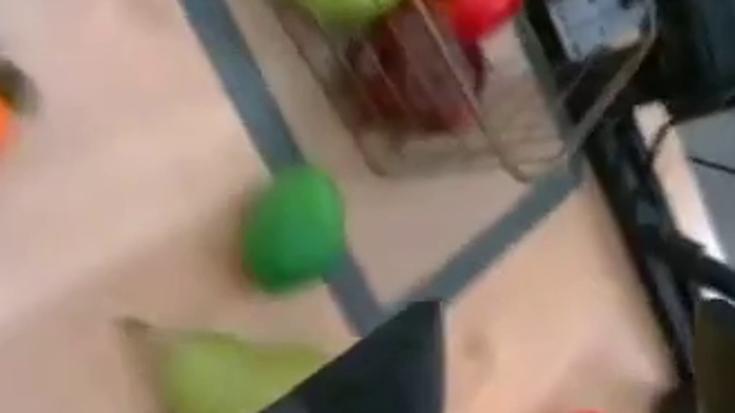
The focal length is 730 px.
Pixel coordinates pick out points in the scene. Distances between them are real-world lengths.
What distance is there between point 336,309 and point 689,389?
35.0cm

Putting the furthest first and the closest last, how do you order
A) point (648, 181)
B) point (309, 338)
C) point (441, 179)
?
point (648, 181)
point (441, 179)
point (309, 338)

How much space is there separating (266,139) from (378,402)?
0.348 metres

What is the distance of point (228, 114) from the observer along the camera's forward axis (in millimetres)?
400

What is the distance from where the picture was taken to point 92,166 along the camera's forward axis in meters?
0.352

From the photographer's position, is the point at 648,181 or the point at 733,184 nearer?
the point at 648,181

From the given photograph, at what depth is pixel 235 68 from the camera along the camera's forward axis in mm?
409

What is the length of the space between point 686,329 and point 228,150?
0.470m

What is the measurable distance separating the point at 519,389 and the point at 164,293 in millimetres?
261

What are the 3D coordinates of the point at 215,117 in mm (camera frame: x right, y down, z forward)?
(-76, -46, 395)

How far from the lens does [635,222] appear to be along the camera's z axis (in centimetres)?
61.1

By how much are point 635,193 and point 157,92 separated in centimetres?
41.6

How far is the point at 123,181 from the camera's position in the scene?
0.359m

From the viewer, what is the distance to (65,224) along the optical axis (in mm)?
340

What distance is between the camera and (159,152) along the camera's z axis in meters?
0.373

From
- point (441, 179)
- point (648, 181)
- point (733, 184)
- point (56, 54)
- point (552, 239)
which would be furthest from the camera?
point (733, 184)

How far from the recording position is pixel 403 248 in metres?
0.461

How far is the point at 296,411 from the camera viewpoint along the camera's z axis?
7.3 cm

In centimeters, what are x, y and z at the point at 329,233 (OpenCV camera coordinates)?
(-1.7, 1.3, 37.1)

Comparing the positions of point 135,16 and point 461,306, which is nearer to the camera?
point 135,16

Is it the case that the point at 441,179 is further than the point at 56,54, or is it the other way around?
the point at 441,179

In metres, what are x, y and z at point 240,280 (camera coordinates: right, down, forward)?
(-0.063, 0.038, 0.387)

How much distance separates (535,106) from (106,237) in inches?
13.80
